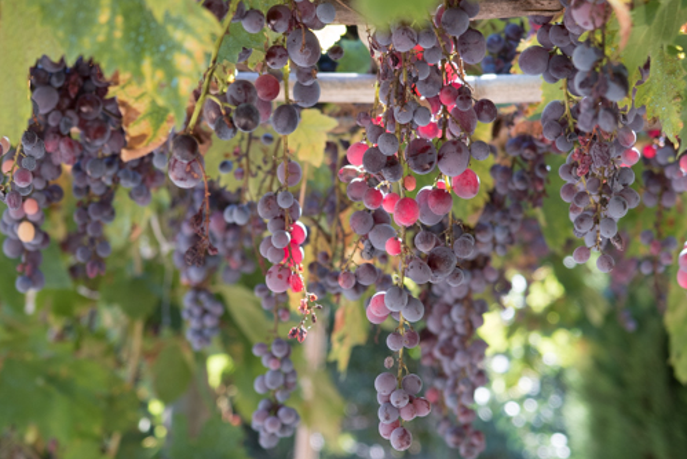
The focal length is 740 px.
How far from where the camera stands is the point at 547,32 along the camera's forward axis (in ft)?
2.37

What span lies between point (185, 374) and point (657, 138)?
1.63 meters

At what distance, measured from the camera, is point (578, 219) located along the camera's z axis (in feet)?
2.61

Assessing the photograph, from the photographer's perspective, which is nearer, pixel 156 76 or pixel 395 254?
pixel 156 76

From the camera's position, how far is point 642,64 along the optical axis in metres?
0.69

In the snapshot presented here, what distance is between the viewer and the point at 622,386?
4329mm

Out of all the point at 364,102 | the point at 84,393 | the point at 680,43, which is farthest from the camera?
the point at 84,393

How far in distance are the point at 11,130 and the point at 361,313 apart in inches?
31.4

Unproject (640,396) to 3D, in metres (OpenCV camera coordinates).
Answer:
(1.69, 0.95, 4.26)

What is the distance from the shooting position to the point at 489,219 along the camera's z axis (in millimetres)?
1242

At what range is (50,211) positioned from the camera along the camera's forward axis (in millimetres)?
1892

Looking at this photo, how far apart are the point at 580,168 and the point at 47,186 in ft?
2.67

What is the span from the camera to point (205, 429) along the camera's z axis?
239 centimetres

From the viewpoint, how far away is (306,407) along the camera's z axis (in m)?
2.44

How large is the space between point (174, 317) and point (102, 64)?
1.89m

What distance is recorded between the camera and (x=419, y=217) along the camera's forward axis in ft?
2.40

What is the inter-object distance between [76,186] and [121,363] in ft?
5.87

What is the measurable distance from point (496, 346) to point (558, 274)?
36.5 inches

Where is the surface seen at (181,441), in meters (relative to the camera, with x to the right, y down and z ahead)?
(-0.50, 0.65, 2.32)

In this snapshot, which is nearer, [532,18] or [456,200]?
[532,18]

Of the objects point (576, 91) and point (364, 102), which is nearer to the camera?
point (576, 91)

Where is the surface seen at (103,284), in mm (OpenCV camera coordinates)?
(-713, 163, 2226)

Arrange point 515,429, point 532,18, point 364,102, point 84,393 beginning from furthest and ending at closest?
point 515,429 > point 84,393 > point 364,102 > point 532,18
